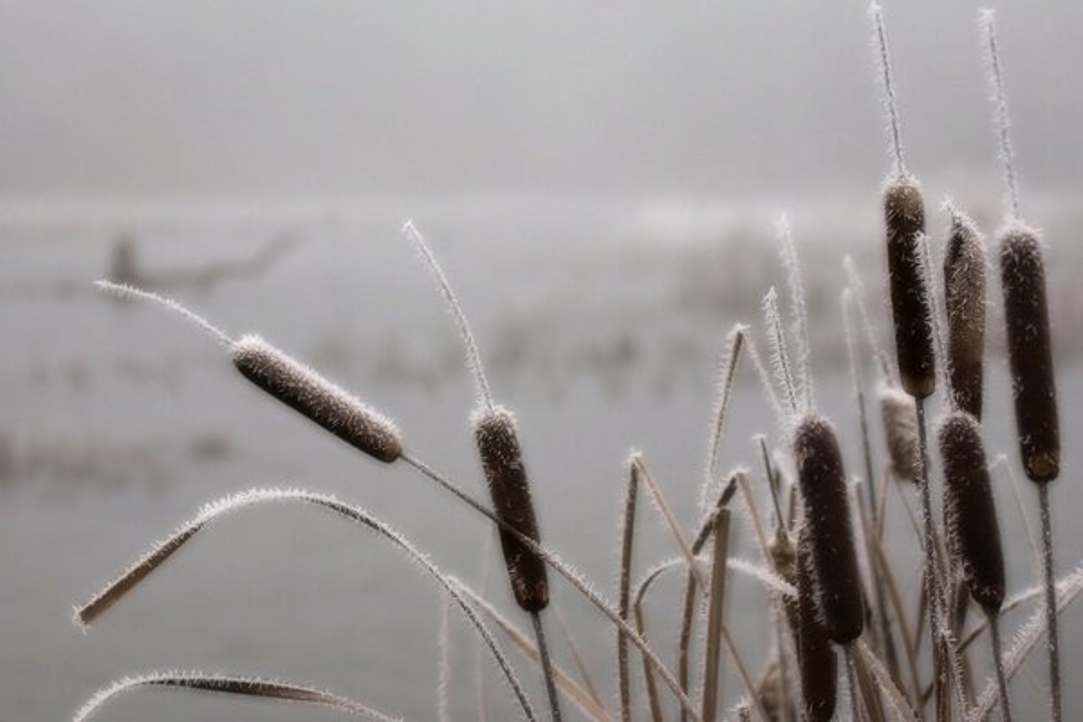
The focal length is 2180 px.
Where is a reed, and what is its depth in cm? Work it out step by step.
Position in the image: (829, 529)
Edge pixels: (811, 416), (847, 643)
Span in pixels = √((847 - 811)² + (643 - 416)²) = 230 px
Physical span ≈ 13.5 cm
Distance = focal length · physical span / span in pixels = 2180 · 13.5 / 230 = 128.0 cm
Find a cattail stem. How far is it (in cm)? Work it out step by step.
Position in the image: (1000, 111)
Edge pixels: (986, 11), (1017, 217)
Span in pixels = √((1017 - 986)² + (217 - 11)²) = 208 px
Physical span ≈ 13.9 cm
Distance = focal length · physical span / span in pixels = 2180 · 13.9 / 208 = 145.7 cm
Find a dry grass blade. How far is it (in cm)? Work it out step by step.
Position in the image: (722, 407)
Edge pixels: (701, 511), (739, 325)
Span in pixels = √((739 - 701)² + (511 - 325)²) = 190 px
Physical span ≈ 14.1 cm
Distance = focal length · physical span / span in pixels = 2180 · 14.1 / 190 = 161.8 cm
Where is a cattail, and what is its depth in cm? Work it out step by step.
Position in the image: (289, 383)
Edge pixels: (94, 282), (401, 452)
Span in pixels = √((401 - 94)² + (452 - 282)²) = 351 px
Physical span ≈ 21.3 cm
Distance = focal length · physical span / span in pixels = 2180 · 21.3 / 351 = 132.3 cm
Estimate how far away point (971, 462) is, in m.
1.321
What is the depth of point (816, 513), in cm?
127.6
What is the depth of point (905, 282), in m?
1.362
